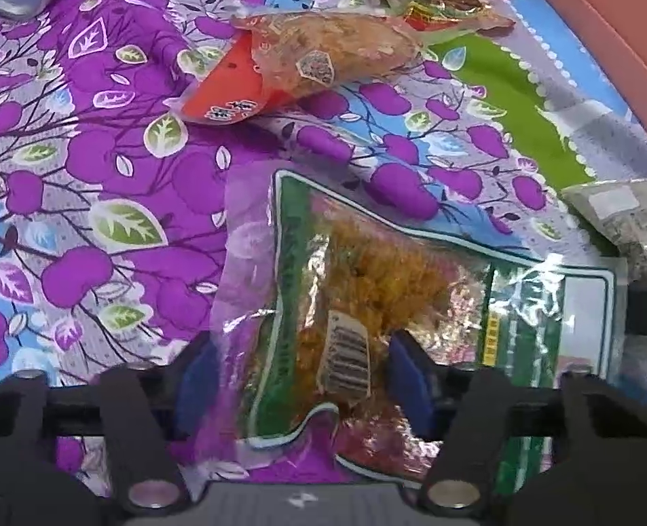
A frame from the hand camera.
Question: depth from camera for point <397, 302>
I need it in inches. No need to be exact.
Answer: 7 inches

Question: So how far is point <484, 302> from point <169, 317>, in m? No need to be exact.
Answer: 0.12 metres

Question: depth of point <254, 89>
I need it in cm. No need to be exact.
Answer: 21 centimetres

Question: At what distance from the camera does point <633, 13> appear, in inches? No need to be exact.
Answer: 11 inches

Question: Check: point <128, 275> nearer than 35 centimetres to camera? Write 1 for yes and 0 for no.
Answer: 1

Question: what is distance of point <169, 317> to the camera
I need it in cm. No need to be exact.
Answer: 17 centimetres

